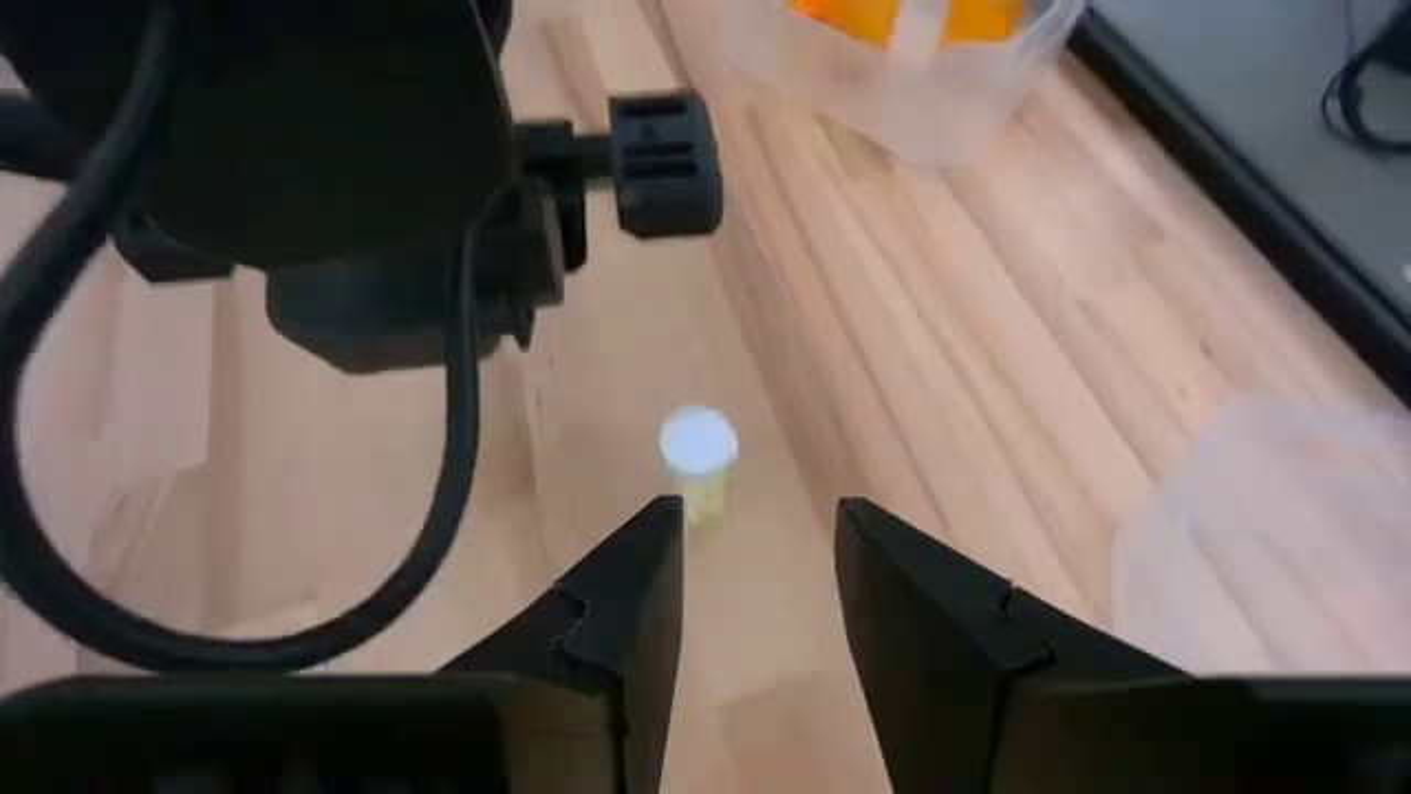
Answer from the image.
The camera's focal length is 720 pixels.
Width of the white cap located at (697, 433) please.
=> 27 mm
